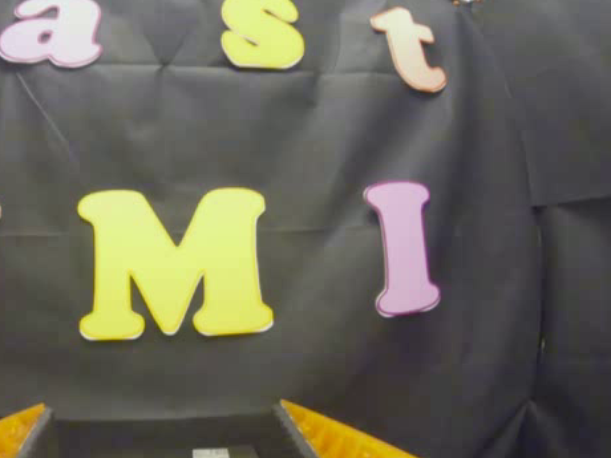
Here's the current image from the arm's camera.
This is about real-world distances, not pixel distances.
Give an estimate of the distance between the point at (157, 309) and the point at (363, 368).
420 millimeters
Give an estimate of the distance between the point at (486, 65) and the point at (214, 59).
856 millimeters
Give an estimate of the distance between the point at (258, 209) and the point at (376, 52).
594 millimeters
I'm trying to figure out how much farther back the point at (486, 65) is than the point at (157, 309). Any idea?
462 millimeters
Which would the camera see as farther away: the point at (360, 410) or the point at (376, 52)?
the point at (376, 52)
Give me the depth of the point at (363, 368).
801 millimeters
